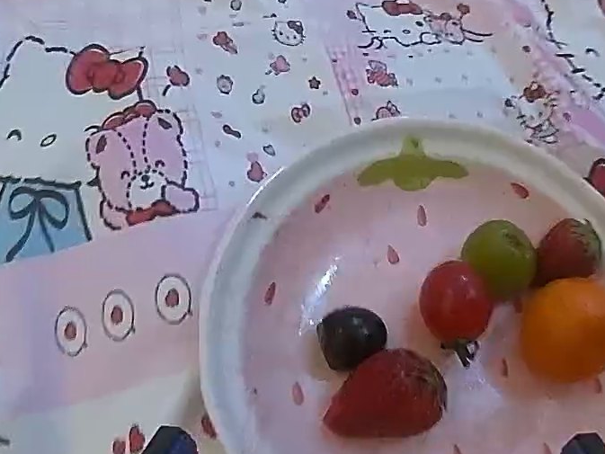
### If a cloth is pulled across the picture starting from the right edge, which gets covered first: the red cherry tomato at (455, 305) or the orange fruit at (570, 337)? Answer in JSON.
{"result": "the orange fruit"}

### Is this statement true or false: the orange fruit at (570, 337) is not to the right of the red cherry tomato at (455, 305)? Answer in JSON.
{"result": "false"}

